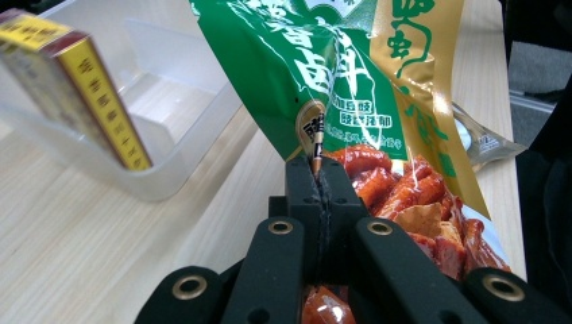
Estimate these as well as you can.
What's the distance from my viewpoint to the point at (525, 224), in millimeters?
296
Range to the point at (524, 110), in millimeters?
1275
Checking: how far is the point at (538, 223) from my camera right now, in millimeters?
293
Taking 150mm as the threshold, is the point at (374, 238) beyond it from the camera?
No
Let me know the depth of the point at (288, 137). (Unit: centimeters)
12.4
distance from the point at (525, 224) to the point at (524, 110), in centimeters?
129.9
